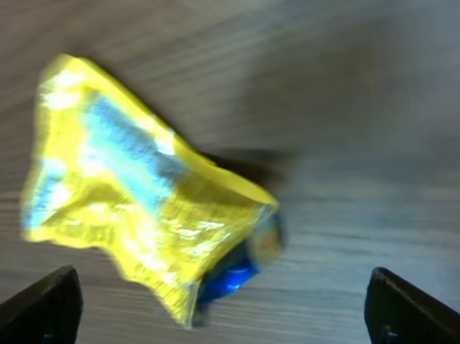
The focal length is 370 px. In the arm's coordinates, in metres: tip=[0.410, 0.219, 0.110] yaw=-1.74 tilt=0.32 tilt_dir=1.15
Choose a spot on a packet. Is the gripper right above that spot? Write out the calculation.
Packet: at (127, 195)
Going straight down, the gripper lands at: (288, 148)
Error right in the picture: about -0.090 m
Error up in the picture: about -0.034 m
Picture right, in the arm's axes = (cos(yaw), sin(yaw)) = (cos(-1.74), sin(-1.74)) = (-0.168, -0.986)
Picture up, in the arm's axes = (-sin(yaw), cos(yaw)) = (0.986, -0.168)
Move = error right * picture right + error up * picture up = -0.090 * (-0.168, -0.986) + (-0.034) * (0.986, -0.168) = (-0.018, 0.094) m
Target = tip + move = (0.410, 0.219) + (-0.018, 0.094) = (0.392, 0.313) m
Distance to move = sqrt((-0.018)^2 + 0.094^2) = 0.096 m
Lined up (within 0.02 m)? 0.096 >= 0.02, so no
